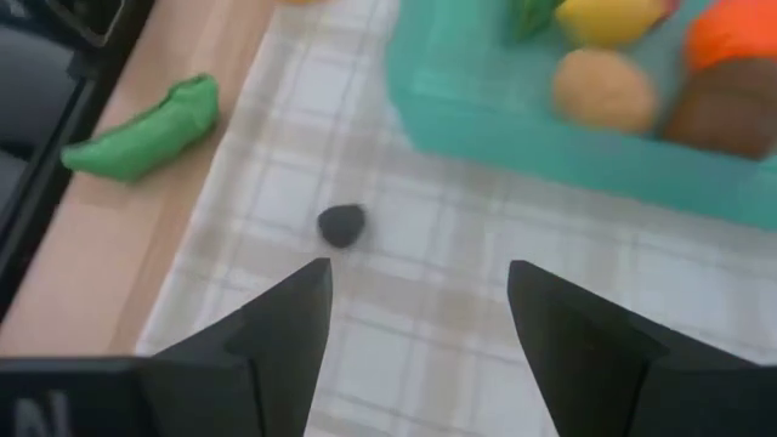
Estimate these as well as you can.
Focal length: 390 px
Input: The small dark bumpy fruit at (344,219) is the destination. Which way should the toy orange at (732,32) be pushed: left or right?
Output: Left.
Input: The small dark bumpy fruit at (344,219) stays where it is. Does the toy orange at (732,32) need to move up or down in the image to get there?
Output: Down.
